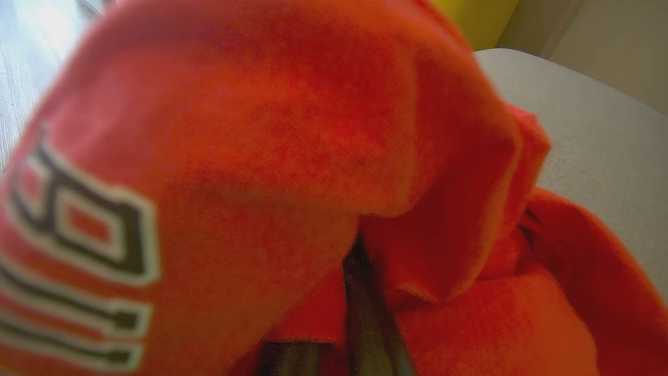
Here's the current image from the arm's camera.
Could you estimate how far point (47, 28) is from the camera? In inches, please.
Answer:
48.3 inches
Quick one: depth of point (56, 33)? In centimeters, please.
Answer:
120.4 centimeters
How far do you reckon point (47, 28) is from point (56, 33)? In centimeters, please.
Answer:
9.5 centimeters
